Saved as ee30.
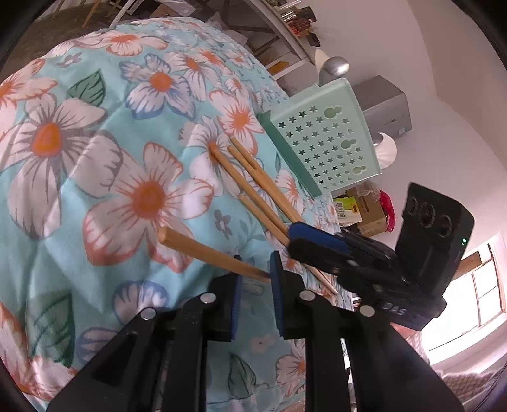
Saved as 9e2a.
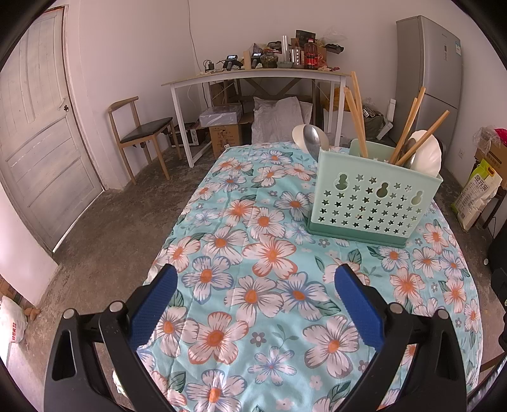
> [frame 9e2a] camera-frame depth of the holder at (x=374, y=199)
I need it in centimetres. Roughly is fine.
22 centimetres.
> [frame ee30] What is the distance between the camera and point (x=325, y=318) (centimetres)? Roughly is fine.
6 centimetres.
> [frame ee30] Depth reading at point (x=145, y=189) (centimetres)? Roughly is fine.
8 centimetres.
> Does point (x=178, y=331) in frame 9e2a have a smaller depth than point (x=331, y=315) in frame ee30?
No.
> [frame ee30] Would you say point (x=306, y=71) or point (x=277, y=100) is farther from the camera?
Point (x=306, y=71).
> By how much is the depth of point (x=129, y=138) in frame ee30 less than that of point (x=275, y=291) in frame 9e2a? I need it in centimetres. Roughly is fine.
14 centimetres.
